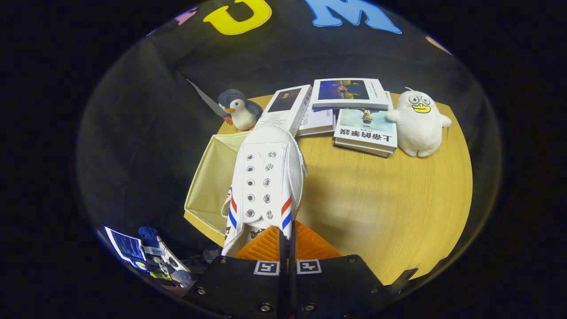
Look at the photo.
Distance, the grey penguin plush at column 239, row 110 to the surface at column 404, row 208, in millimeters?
Straight line: 637 millimeters.

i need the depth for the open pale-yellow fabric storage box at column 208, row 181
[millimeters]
Close to 406 millimeters.

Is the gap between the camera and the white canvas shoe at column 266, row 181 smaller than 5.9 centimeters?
no

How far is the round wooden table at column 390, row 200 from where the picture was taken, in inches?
11.8 inches.

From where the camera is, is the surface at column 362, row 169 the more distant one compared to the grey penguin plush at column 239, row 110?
no

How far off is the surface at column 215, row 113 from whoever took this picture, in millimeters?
That's 1058 millimeters.

